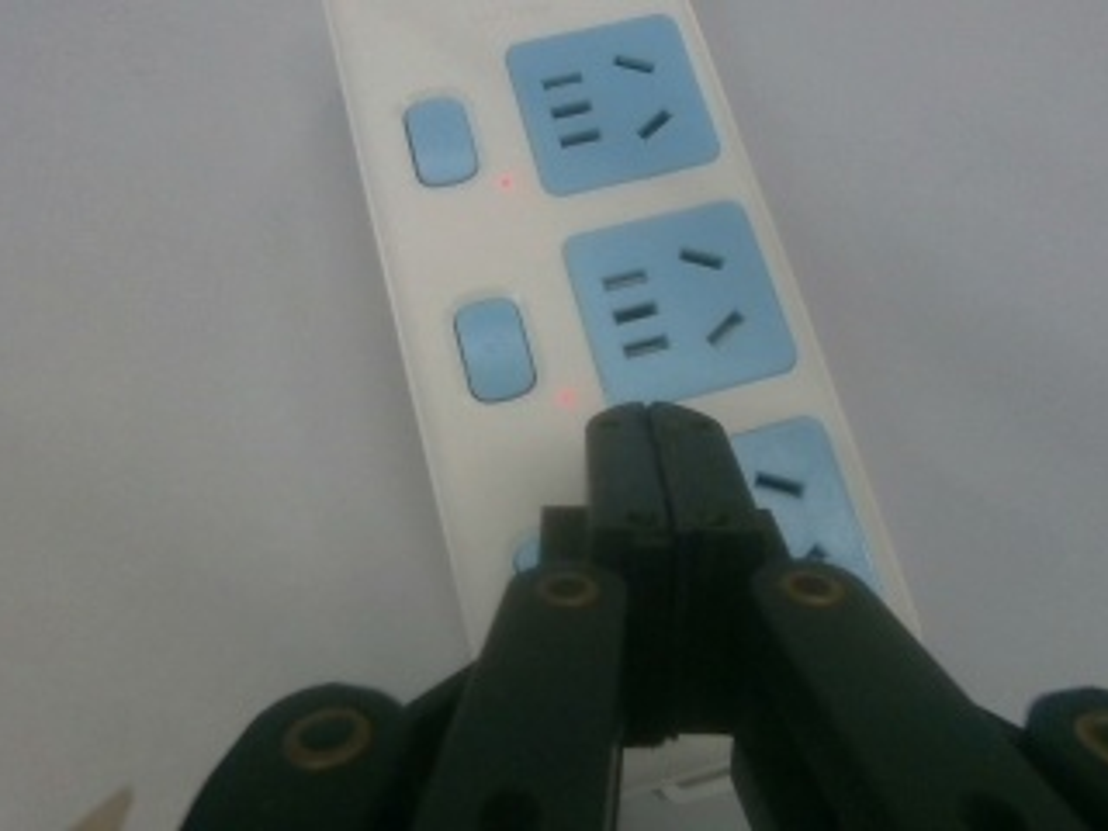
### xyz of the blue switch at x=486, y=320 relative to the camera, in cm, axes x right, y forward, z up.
(-1.6, 13.0, 1.6)

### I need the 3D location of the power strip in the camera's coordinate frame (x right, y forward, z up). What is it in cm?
(0.2, 13.2, 2.1)

